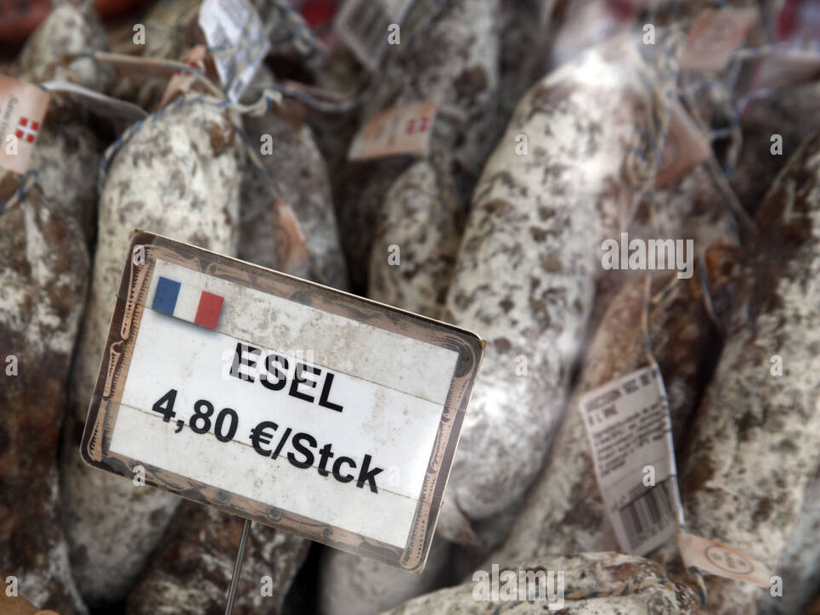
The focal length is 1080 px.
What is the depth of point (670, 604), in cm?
29.2
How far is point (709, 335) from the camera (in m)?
0.385
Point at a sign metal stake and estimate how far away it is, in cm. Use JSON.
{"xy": [230, 606], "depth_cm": 29.8}
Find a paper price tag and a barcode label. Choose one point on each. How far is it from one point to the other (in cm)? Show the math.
Paper price tag: pixel (279, 401), depth: about 28.5 cm
Barcode label: pixel (635, 459), depth: about 34.9 cm
Offset in the image plane: about 11.7 cm
Depth offset = 34.9 - 28.5 = 6.4 cm
Straight-line distance = sqrt(offset in the image plane^2 + depth offset^2) = sqrt(11.7^2 + 6.4^2) = 13.3 cm
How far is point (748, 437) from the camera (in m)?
0.357
